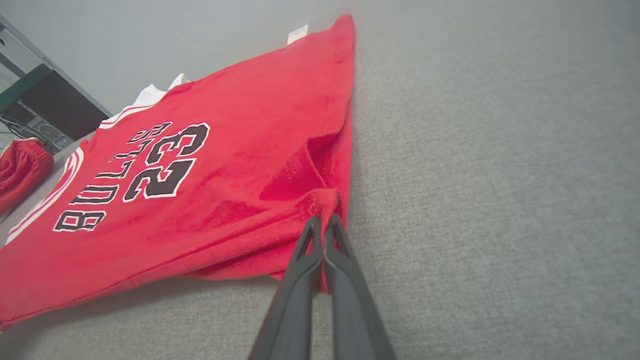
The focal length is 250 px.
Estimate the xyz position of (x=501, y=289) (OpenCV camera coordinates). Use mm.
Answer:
(74, 36, 98)

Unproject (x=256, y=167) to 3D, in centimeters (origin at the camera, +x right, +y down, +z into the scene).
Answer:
(-4.3, -2.3, 16.9)

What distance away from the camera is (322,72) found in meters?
0.221

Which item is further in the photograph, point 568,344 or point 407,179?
point 407,179

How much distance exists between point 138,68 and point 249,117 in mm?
727

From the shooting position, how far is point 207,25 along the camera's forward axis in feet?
1.991

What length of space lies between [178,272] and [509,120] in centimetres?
20.5

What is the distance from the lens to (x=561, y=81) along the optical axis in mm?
140

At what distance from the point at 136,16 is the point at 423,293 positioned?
85.3cm

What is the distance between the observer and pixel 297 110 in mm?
188

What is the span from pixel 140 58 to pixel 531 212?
2.995ft

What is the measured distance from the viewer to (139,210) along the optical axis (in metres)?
0.200

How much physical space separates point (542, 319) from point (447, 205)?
0.188 ft

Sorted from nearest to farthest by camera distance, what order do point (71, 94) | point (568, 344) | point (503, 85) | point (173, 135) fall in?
point (568, 344) → point (503, 85) → point (173, 135) → point (71, 94)

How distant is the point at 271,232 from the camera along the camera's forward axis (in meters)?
0.126

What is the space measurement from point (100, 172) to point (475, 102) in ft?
1.196

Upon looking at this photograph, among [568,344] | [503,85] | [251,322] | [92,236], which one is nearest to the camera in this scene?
[568,344]

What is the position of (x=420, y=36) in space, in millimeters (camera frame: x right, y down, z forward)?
(90, -146, 216)

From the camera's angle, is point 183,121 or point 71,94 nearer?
point 183,121

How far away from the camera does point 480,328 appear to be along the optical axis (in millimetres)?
95

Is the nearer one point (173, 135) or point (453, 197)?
point (453, 197)

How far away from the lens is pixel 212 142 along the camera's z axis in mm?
218

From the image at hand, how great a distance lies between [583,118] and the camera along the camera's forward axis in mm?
123
